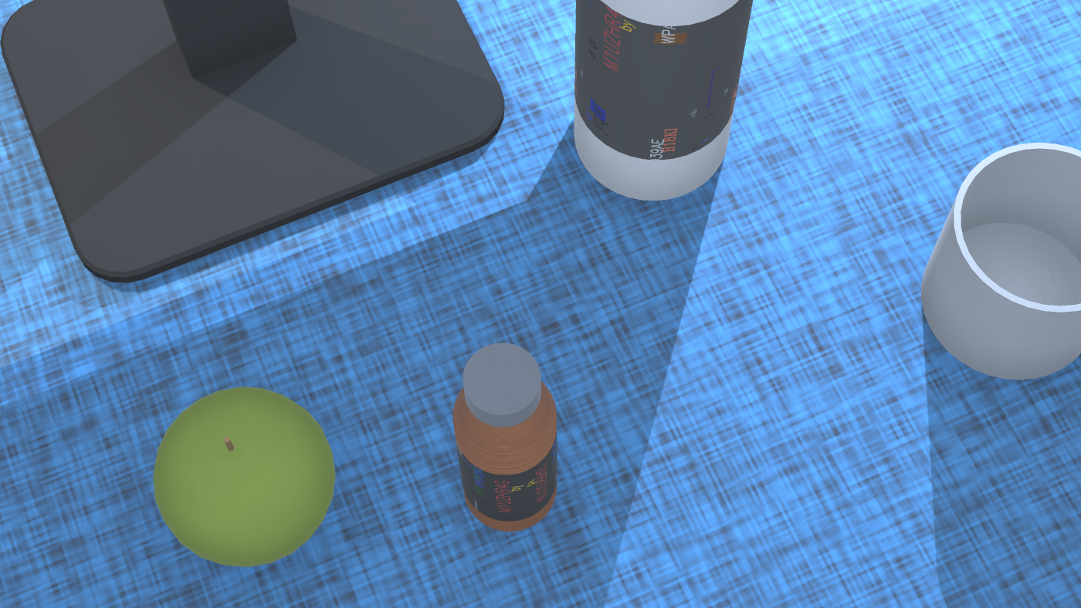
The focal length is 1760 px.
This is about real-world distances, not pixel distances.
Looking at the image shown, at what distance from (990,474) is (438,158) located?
298mm

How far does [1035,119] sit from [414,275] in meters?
0.316

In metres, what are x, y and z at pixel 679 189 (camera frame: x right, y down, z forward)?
(0.067, -0.055, 0.843)

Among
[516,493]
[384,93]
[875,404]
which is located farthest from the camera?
[384,93]

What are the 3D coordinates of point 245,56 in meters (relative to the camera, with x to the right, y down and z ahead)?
(-0.146, -0.123, 0.871)

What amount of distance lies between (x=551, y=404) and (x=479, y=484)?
0.054 metres

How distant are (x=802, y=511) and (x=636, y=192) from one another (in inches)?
6.83

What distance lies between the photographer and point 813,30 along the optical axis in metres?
0.889

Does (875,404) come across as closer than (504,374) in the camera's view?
No

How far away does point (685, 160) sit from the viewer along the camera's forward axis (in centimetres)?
81.9

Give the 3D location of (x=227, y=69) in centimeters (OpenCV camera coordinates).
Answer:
(-15.5, -11.7, 87.1)

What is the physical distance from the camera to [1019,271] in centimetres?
82.7

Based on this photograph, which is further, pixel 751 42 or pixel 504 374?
pixel 751 42

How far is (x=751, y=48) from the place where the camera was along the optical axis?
34.84 inches

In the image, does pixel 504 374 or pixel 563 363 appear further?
pixel 563 363

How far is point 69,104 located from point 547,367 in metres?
0.272

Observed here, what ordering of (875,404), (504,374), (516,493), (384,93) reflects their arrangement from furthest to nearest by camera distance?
(384,93) > (875,404) > (516,493) > (504,374)

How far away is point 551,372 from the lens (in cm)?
81.2

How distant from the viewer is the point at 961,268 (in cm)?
75.9

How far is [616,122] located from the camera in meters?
0.793

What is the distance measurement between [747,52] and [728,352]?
0.166 metres

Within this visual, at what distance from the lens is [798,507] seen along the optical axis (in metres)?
0.784

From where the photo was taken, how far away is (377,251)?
0.839m
